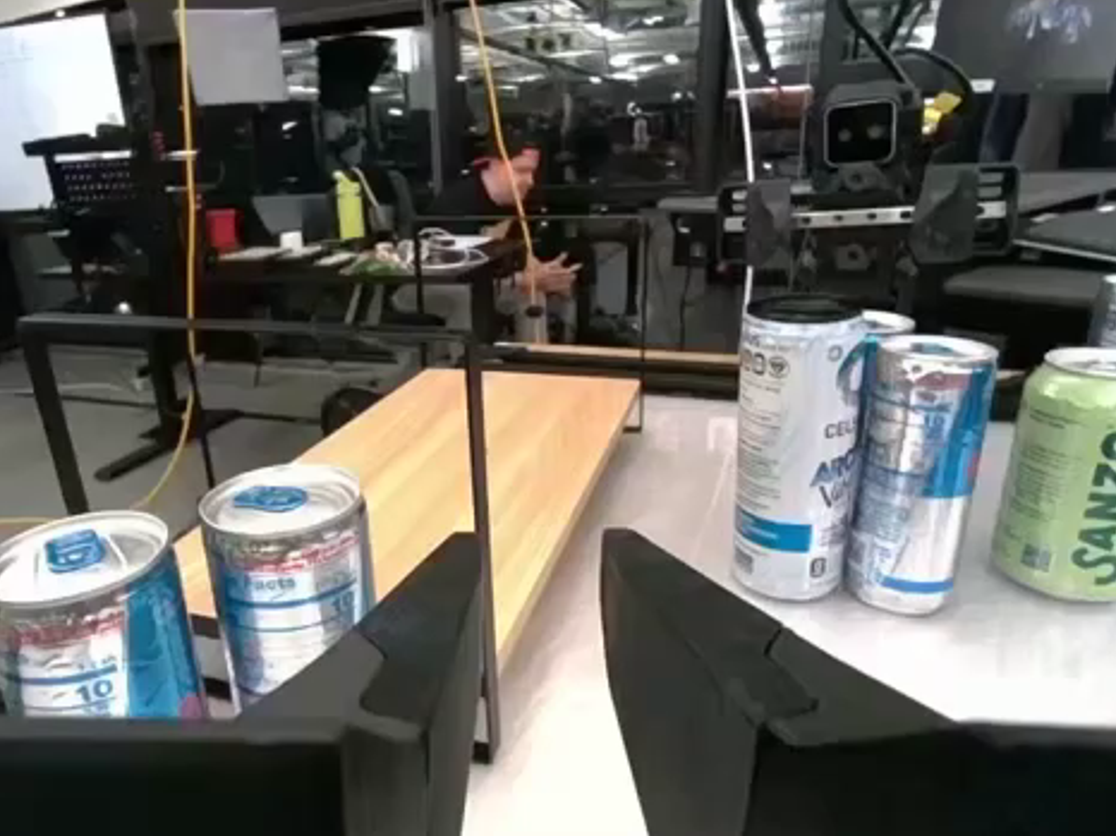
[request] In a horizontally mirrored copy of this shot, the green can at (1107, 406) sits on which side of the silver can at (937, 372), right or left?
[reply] left
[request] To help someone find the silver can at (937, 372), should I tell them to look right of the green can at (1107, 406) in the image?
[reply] no
